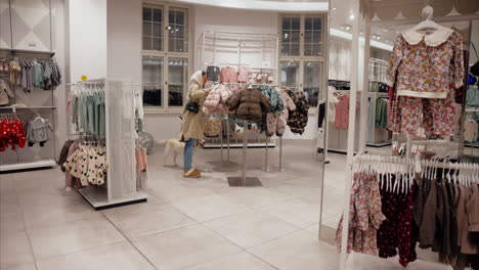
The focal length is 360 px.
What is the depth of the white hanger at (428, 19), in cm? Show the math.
Edges: (414, 26), (440, 26)
Actual size ≈ 18.1 cm
Apparent size = 440 - 414 = 26 px
Depth = focal length × actual size / apparent size = 360 × 18.1 / 26 = 250.6 cm
